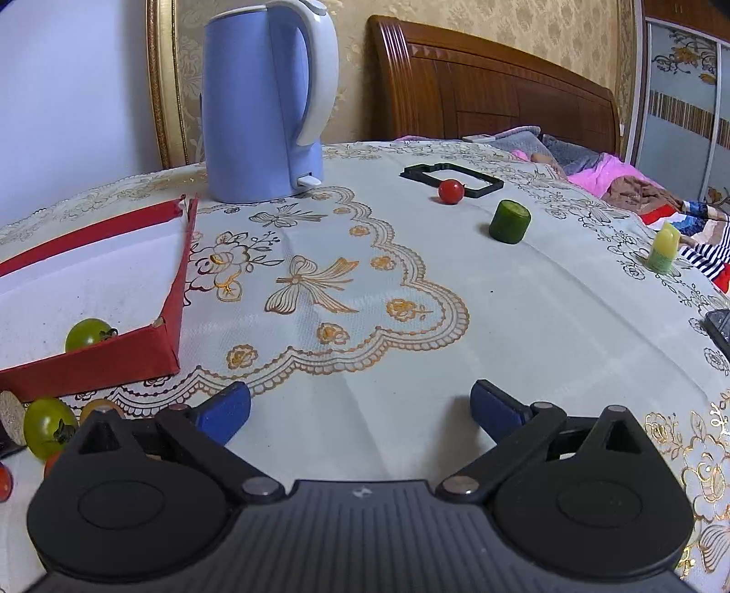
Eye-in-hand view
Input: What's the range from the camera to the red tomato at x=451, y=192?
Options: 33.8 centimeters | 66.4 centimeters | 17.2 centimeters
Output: 33.8 centimeters
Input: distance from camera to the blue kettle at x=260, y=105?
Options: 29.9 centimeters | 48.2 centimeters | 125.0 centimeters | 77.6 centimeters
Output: 29.9 centimeters
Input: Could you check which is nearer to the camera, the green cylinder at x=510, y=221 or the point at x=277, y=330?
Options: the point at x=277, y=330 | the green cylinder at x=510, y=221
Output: the point at x=277, y=330
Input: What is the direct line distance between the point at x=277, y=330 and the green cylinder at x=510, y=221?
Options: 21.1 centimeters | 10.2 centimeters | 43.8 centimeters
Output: 21.1 centimeters
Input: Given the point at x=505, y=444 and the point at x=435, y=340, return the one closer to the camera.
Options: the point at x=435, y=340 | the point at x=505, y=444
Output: the point at x=505, y=444
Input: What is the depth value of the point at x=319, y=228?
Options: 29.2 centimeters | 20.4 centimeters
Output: 29.2 centimeters
